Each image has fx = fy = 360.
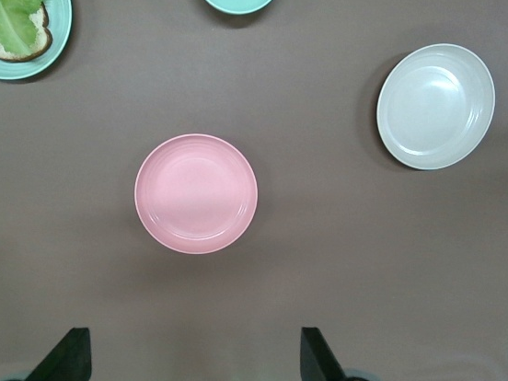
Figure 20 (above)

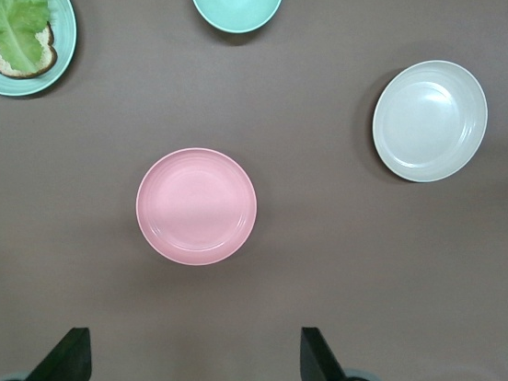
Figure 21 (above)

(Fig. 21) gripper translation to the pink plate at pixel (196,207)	Left 3 cm, then up 1 cm, then forward 45 cm.
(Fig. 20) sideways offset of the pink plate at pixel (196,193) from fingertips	Left 3 cm.
